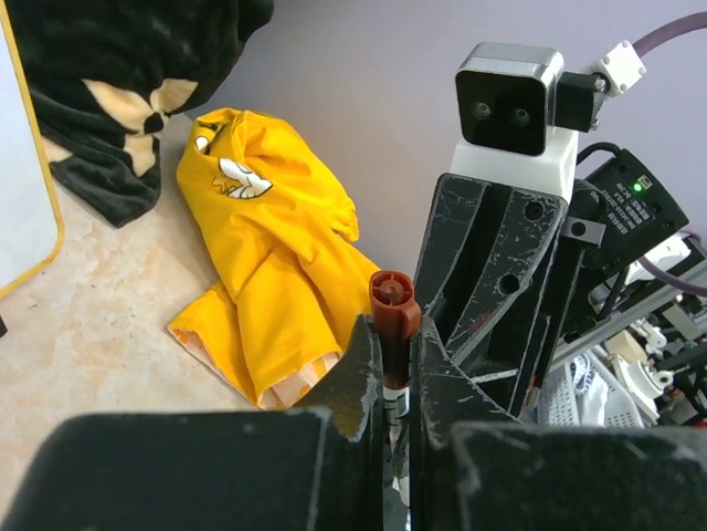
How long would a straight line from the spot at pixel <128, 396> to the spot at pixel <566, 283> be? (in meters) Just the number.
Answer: 0.368
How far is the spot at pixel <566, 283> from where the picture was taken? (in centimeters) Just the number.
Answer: 20.6
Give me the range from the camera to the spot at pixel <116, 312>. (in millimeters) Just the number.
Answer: 460
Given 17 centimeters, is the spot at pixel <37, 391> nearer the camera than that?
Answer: Nope.
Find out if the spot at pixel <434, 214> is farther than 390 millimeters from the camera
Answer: Nope.
